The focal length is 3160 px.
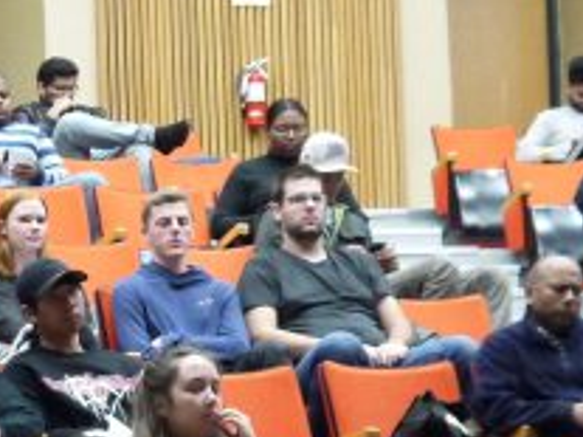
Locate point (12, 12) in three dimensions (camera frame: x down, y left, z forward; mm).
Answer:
(-840, 1135, 12853)

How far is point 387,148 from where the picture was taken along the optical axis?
13243 mm

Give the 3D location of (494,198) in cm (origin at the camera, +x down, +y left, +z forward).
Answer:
(-6, -66, 1048)

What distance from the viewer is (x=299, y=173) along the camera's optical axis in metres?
8.33

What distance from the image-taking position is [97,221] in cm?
971

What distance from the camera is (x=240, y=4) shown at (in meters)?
13.0

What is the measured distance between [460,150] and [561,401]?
5.02m

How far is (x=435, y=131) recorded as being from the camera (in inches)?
466

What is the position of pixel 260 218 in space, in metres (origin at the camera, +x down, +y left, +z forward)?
(0.00, 0.09, 9.54)

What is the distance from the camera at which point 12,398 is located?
6.42m

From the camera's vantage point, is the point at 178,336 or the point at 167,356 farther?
the point at 178,336

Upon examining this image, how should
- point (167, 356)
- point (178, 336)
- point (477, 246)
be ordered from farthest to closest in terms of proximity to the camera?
point (477, 246) > point (178, 336) > point (167, 356)

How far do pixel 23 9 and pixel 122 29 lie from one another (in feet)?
1.34

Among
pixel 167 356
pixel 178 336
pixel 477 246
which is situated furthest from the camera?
pixel 477 246

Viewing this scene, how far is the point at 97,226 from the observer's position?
970 centimetres

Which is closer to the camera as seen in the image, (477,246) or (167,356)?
(167,356)

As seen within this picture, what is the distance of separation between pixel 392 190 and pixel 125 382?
656cm

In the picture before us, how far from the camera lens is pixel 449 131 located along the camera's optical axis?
1187 centimetres

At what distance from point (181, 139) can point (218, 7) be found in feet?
6.48

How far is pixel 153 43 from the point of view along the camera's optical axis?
12846 millimetres

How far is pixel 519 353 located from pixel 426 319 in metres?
1.29

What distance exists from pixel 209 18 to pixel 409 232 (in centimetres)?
238
